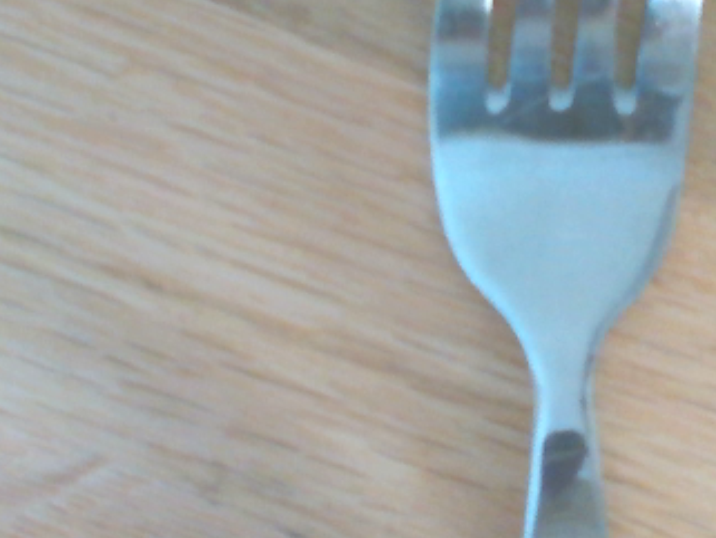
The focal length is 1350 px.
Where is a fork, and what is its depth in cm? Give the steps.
Location: (569, 193)
Edge pixels: (444, 231), (664, 252)
Size in the image = √((664 - 444)² + (252 - 231)²) = 221 px
Real size ≈ 2.2 cm
Depth = focal length · real size / size in the image = 1350 · 2.2 / 221 = 13.4 cm
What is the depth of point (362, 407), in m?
0.141
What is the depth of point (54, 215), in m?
0.141
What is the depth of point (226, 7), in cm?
14.1
